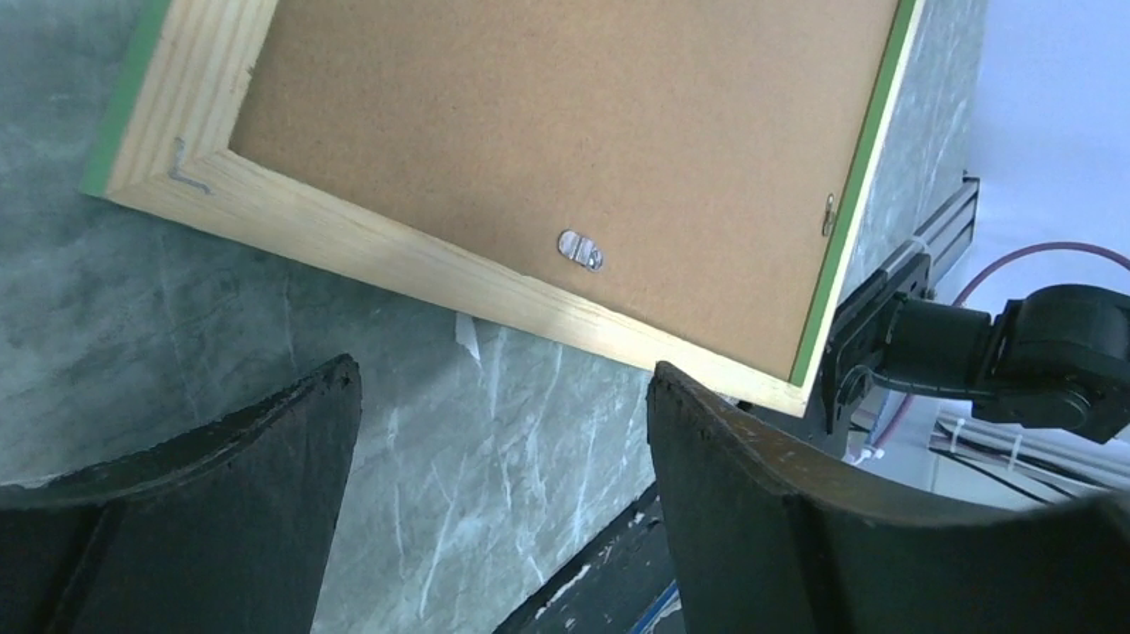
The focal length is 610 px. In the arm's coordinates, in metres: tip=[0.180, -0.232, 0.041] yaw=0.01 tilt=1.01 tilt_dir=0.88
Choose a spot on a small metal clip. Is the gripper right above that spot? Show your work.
Small metal clip: at (577, 248)
Going straight down, the gripper lands at: (427, 345)
Offset right in the picture ≈ 0.045 m
Offset up in the picture ≈ 0.026 m
Picture right, in the arm's axes = (cos(yaw), sin(yaw)) = (cos(0.01), sin(0.01)) = (1.000, 0.010)
Picture up, in the arm's axes = (-sin(yaw), cos(yaw)) = (-0.010, 1.000)
Move = offset right · picture right + offset up · picture up = 0.045 · (1.000, 0.010) + 0.026 · (-0.010, 1.000) = (0.045, 0.026) m
Goal = tip + move = (0.180, -0.232) + (0.045, 0.026) = (0.225, -0.206) m
Length of the move = √(0.045² + 0.026²) = 0.052 m
Lined up (within 0.02 m)? 0.052 ≥ 0.02, so no
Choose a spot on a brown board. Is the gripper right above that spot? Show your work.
Brown board: at (619, 96)
Going straight down, the gripper lands at: (427, 345)
Offset right in the picture ≈ 0.062 m
Offset up in the picture ≈ 0.071 m
Picture right, in the arm's axes = (cos(yaw), sin(yaw)) = (cos(0.01), sin(0.01)) = (1.000, 0.010)
Picture up, in the arm's axes = (-sin(yaw), cos(yaw)) = (-0.010, 1.000)
Move = offset right · picture right + offset up · picture up = 0.062 · (1.000, 0.010) + 0.071 · (-0.010, 1.000) = (0.061, 0.072) m
Goal = tip + move = (0.180, -0.232) + (0.061, 0.072) = (0.241, -0.160) m
Length of the move = √(0.061² + 0.072²) = 0.094 m
Lined up (within 0.02 m)? 0.094 ≥ 0.02, so no
